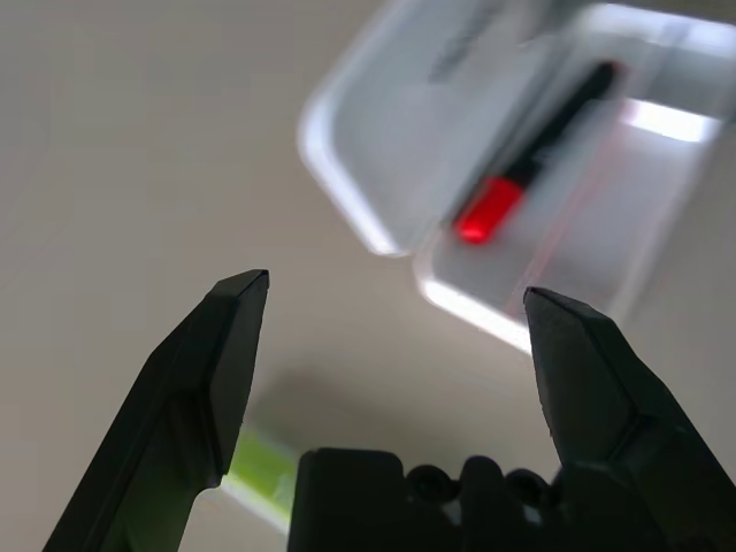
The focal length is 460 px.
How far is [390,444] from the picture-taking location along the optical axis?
0.19 m

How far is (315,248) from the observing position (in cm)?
24.6

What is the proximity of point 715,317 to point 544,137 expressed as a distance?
0.11 metres

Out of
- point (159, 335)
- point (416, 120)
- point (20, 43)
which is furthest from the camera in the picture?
point (20, 43)

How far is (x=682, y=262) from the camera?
19.7cm

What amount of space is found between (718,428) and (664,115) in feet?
0.48

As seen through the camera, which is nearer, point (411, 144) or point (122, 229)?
point (411, 144)

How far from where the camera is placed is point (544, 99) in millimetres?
245

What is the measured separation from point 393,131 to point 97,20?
0.39m

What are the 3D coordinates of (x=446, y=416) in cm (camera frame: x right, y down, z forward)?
(3.4, 5.9, 19.3)

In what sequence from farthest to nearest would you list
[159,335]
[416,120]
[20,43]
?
1. [20,43]
2. [159,335]
3. [416,120]

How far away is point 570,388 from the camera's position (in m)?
0.09

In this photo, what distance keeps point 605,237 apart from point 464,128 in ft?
0.27

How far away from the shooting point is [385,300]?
0.733ft

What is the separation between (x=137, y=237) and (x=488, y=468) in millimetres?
278

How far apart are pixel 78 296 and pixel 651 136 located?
0.33m

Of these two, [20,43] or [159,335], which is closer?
[159,335]

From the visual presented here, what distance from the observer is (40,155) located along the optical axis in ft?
1.14

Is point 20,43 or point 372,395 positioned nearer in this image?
point 372,395

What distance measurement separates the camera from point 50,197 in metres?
0.32

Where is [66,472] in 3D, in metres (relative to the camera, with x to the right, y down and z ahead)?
(-0.151, 0.097, 0.226)

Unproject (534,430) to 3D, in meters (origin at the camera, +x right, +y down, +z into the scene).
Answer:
(0.067, 0.061, 0.182)

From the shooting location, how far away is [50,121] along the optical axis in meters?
0.37
